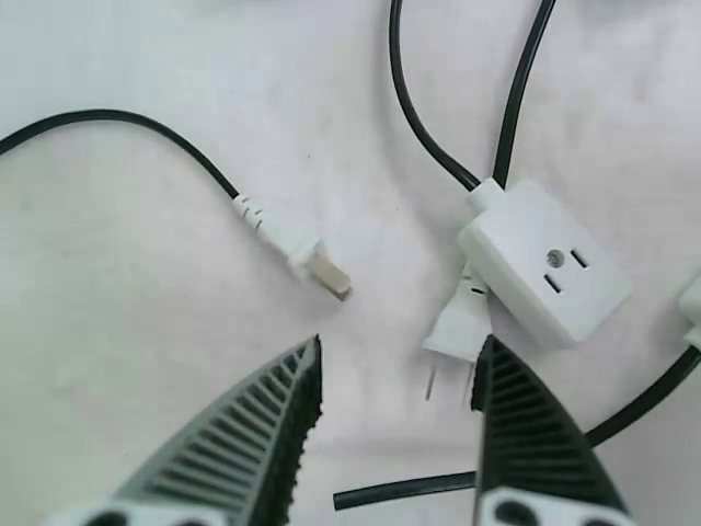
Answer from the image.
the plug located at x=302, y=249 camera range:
6.3 inches
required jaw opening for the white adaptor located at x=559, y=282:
1.3 inches
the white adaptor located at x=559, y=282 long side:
2.2 inches
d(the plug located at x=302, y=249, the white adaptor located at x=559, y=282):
3.1 inches
